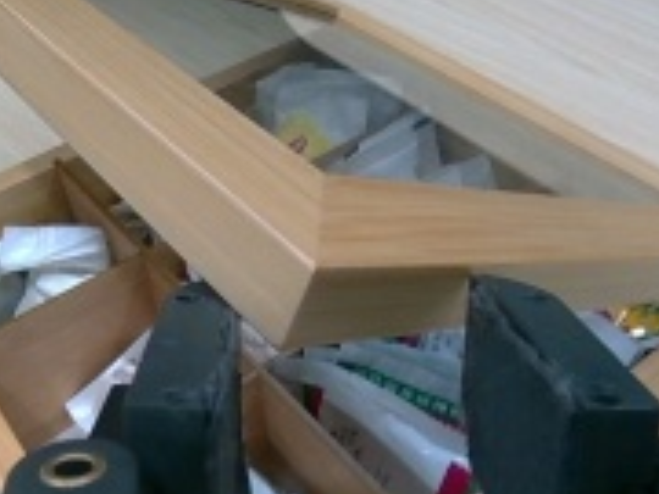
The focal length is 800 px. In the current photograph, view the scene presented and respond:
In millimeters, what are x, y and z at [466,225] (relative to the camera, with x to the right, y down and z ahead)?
(21, -3, 123)

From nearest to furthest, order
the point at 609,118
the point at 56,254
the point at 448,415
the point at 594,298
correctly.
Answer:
the point at 594,298
the point at 448,415
the point at 56,254
the point at 609,118

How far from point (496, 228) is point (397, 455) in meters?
0.116

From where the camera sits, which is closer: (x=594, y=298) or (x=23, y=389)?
(x=594, y=298)

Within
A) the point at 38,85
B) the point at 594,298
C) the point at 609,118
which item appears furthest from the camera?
the point at 609,118

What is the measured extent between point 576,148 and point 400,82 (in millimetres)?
81

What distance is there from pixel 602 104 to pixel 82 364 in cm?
32.9

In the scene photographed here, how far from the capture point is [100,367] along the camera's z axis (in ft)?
0.942

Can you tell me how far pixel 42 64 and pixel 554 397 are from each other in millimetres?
96

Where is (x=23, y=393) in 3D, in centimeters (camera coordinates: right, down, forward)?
(-10.6, 5.1, 26.8)

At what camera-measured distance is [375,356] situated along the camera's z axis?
234mm

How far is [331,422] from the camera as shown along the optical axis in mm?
237

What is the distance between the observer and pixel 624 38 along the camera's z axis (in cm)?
51.8

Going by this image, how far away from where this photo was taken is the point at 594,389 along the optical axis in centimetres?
7.2

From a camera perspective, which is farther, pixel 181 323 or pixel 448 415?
pixel 448 415

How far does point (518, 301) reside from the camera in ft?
0.298

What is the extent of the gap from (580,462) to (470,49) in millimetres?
469

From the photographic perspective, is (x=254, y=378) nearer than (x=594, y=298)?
No

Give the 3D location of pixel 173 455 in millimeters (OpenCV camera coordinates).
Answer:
(-14, 19, 69)

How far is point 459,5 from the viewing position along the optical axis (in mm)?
556

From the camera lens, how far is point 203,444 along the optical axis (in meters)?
0.069

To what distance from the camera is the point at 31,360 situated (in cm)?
26.3

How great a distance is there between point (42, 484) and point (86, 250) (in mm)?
239
